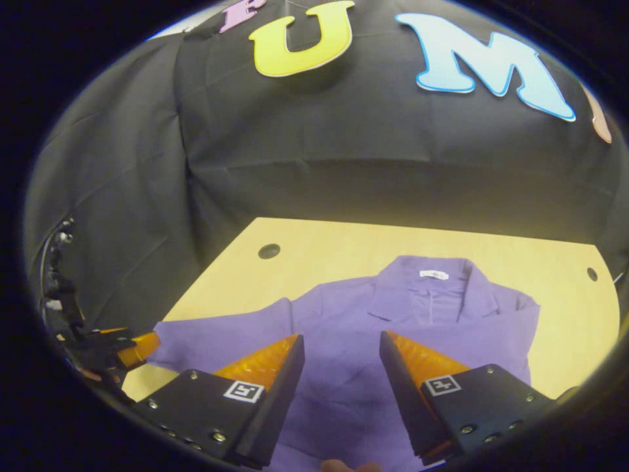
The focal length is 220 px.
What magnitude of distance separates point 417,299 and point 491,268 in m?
0.19

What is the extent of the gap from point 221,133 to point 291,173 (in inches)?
11.90

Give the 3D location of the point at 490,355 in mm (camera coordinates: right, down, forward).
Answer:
(230, 184, 162)

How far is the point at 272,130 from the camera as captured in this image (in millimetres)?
479

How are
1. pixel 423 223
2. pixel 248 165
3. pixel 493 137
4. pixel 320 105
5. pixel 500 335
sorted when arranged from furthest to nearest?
pixel 248 165 → pixel 423 223 → pixel 320 105 → pixel 493 137 → pixel 500 335

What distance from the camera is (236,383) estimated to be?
69 millimetres

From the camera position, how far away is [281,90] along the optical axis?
15.58 inches

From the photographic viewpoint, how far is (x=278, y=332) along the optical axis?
0.29 m

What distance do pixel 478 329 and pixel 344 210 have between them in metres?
0.43

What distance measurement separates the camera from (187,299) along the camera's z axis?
1.272 ft

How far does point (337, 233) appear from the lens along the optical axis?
52.2 cm

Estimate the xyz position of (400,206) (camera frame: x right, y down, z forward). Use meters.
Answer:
(0.202, -0.081, 0.462)

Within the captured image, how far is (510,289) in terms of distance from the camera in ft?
0.79

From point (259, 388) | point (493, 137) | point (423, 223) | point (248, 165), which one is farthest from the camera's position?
point (248, 165)

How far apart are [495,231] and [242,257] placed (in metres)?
0.64

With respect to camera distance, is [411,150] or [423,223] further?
[423,223]

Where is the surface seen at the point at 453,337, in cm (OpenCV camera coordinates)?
(18.9, 16.1, 21.3)

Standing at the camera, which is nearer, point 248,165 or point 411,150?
point 411,150

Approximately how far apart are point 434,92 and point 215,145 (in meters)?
0.64

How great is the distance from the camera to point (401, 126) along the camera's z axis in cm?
34.6

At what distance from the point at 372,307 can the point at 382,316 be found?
25mm

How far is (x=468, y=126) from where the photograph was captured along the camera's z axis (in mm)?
274

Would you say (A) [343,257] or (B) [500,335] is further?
(A) [343,257]
